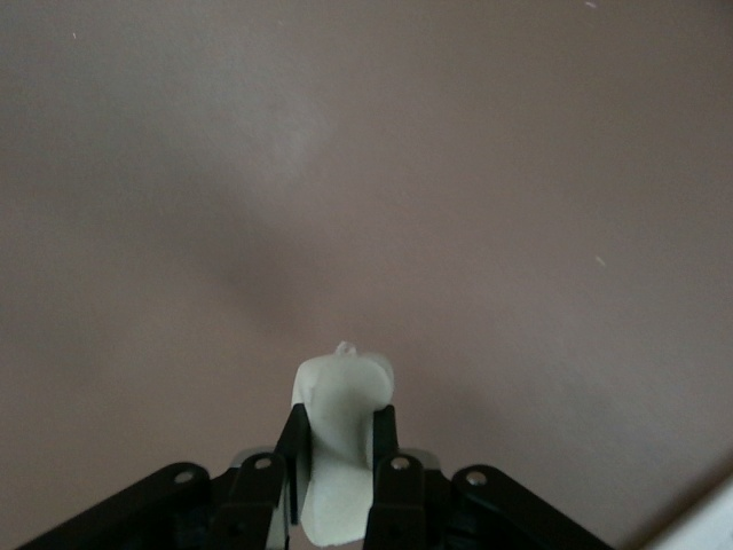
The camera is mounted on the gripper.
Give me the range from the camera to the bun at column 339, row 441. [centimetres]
15.0 centimetres.
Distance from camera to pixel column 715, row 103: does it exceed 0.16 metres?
Yes.
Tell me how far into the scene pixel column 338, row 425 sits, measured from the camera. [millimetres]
149 millimetres.
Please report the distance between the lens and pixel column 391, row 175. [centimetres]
29.1 centimetres.
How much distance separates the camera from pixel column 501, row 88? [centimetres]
28.2 centimetres.
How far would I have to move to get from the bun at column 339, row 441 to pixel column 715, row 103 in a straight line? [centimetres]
30.7 centimetres.
